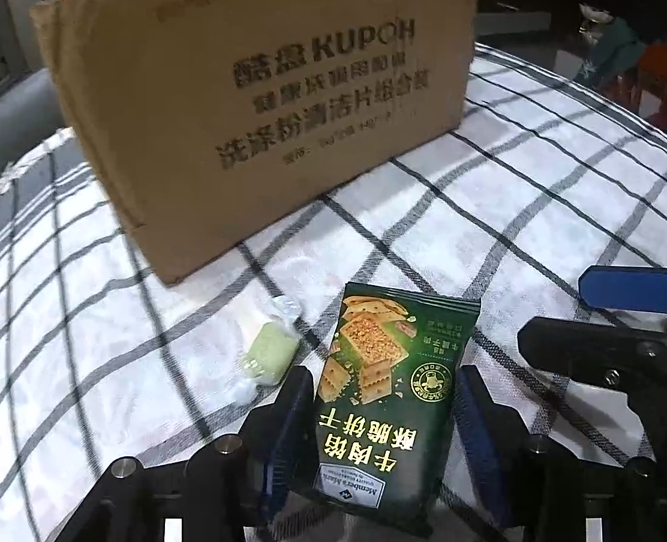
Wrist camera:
Q1. Can you tell how much farther the camera is from the spot at pixel column 85, row 287 than from the spot at pixel column 490, row 315, in centimeters?
A1. 4.1 cm.

Q2. Can you tell how much farther the camera is from the spot at pixel column 571, row 121 than from the spot at pixel column 558, row 499, in centimeters?
A2. 21.2 cm.

Q3. Can you tell how much farther the camera is from the spot at pixel column 93, row 257 than from the spot at pixel column 570, row 236, in centimeters?
A3. 3.4 cm.

Q4. Distance of the spot at pixel column 270, row 289 from camera < 43 cm? True or false?
A4. True.

Q5. how far apart the spot at pixel column 571, row 121 and the spot at pixel column 93, row 257
(in centimeters)
A5. 40.0 cm.

Q6. Measure the straight-line distance from the spot at pixel column 558, row 499 to the spot at pixel column 570, row 236. (in centimeters)
A6. 17.0 cm.

